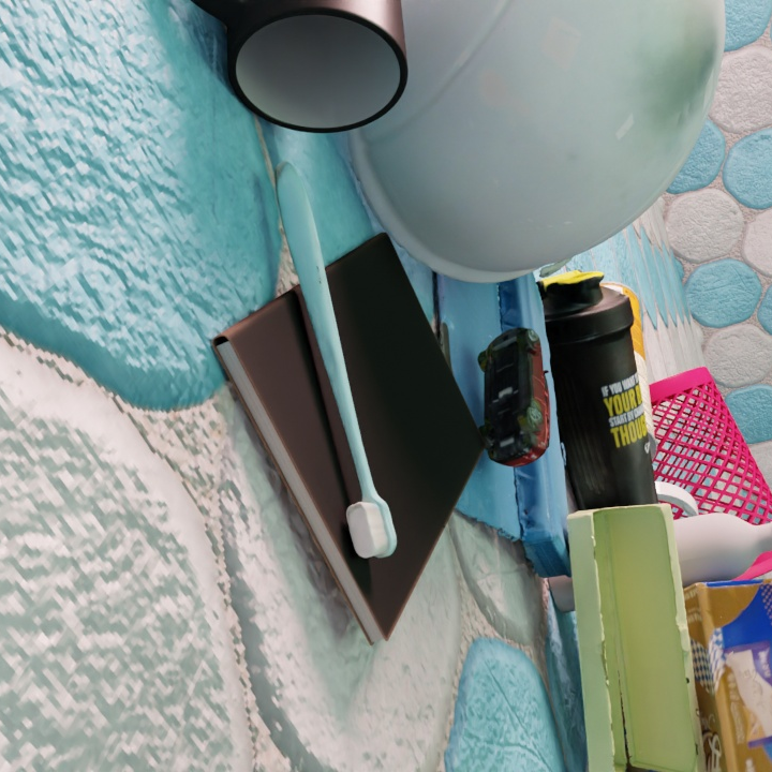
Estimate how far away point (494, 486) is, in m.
0.663
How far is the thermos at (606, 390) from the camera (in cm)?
85.9
